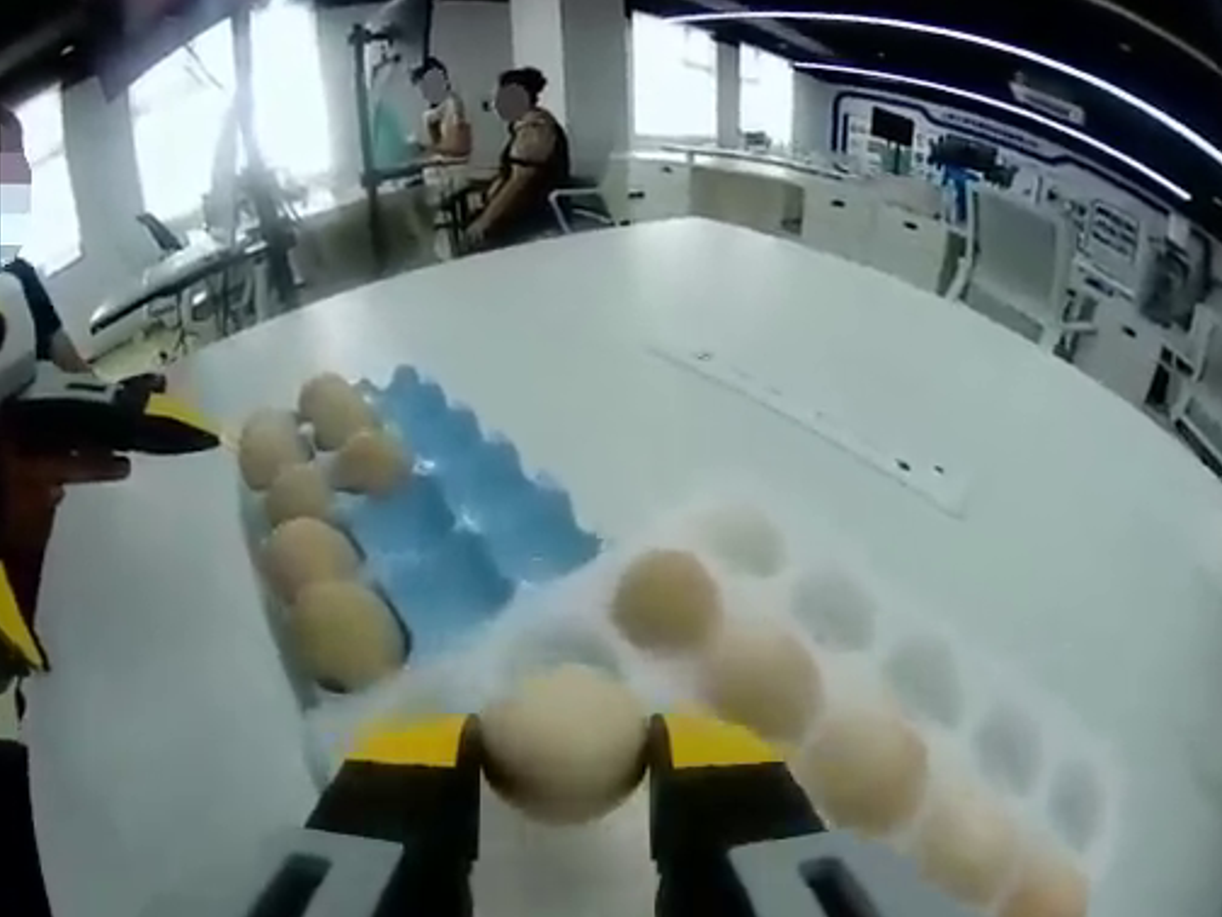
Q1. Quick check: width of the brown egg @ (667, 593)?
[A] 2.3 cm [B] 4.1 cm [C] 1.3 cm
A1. [B] 4.1 cm

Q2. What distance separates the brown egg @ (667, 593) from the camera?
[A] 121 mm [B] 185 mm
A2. [B] 185 mm

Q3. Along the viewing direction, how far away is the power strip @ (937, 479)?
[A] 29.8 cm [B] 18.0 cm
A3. [A] 29.8 cm

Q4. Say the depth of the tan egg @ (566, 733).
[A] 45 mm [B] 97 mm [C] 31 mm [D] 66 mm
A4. [B] 97 mm

